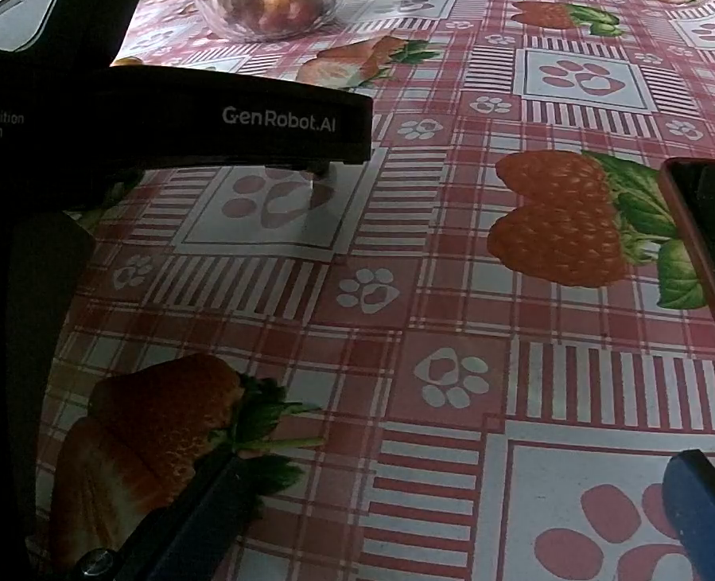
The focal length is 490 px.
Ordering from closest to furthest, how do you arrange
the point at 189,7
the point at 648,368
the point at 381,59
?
1. the point at 648,368
2. the point at 381,59
3. the point at 189,7

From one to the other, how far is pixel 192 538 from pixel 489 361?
0.087 meters

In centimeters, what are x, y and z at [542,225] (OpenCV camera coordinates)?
(6.2, -2.3, 15.7)

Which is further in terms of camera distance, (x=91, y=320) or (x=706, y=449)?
(x=91, y=320)

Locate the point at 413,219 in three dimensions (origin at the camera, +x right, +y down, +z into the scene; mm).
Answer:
(19, -25, 168)

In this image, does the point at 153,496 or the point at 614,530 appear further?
the point at 153,496

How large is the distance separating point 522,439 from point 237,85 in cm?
10.9

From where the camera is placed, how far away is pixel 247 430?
0.412 ft

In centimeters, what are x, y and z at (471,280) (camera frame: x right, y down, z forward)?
(3.4, -0.3, 14.6)

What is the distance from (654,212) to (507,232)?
2.32 inches

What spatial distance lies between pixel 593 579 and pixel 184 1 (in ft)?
2.212

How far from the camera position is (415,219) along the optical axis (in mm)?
168

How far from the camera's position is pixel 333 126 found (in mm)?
132

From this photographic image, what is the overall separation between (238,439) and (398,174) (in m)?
0.116

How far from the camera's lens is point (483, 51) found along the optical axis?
261 mm

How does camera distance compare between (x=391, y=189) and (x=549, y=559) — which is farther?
(x=391, y=189)

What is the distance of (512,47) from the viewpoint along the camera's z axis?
262 millimetres

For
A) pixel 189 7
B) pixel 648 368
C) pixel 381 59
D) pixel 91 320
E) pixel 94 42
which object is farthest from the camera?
pixel 189 7

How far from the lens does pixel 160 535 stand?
0.240 feet

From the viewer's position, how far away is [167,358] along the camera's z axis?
14.6cm

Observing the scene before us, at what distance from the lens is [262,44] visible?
1.063 ft

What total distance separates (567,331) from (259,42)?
0.313 metres

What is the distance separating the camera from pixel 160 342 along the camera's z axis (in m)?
0.151
